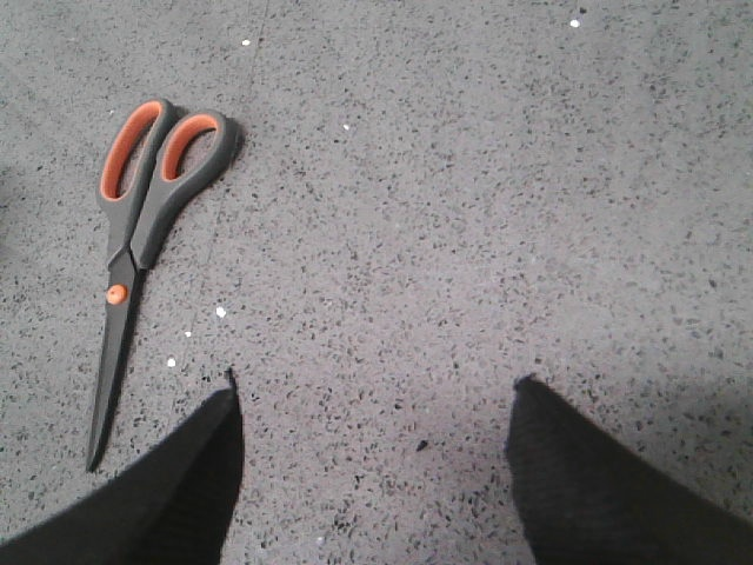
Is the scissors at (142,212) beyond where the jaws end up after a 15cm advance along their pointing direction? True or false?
true
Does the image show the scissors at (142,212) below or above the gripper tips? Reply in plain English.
The scissors at (142,212) appears above the gripper tips in the image.
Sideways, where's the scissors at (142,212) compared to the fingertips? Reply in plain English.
The arm's lateral step to align the jaws with the scissors at (142,212) is 12.1cm left.
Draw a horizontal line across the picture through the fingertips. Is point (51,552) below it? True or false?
True.
